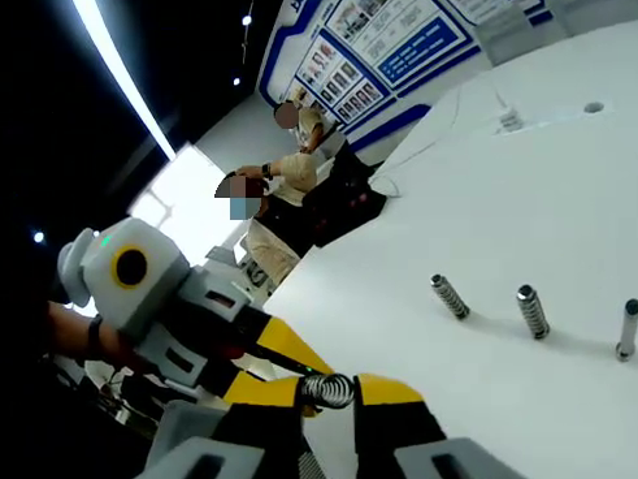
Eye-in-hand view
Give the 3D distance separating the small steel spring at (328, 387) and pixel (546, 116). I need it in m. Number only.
0.519
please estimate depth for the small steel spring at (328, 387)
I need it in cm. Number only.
12.1
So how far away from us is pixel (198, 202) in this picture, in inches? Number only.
167.5
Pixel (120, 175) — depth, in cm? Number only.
346.7
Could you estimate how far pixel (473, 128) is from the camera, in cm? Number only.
51.9
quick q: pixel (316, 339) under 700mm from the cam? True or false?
True.
